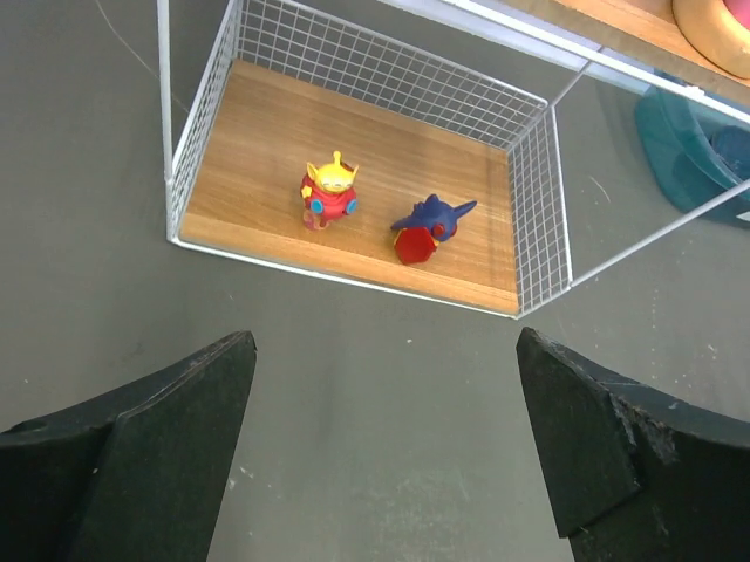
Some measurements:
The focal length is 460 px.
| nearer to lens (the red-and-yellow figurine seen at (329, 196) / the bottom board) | the red-and-yellow figurine |
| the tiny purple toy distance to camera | 13.7 inches |
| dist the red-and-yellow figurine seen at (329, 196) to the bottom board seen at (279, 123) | 4.9 inches |
